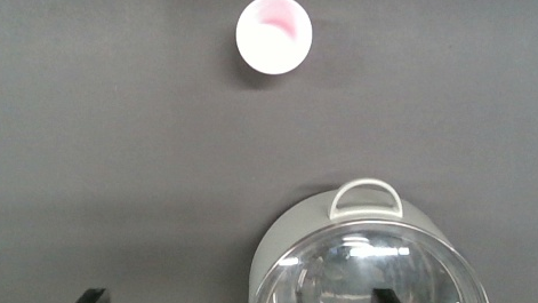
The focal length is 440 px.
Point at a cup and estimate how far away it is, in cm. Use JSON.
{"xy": [274, 25], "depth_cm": 51.3}
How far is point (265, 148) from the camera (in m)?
0.544
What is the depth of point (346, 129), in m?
0.540
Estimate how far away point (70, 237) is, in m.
0.564
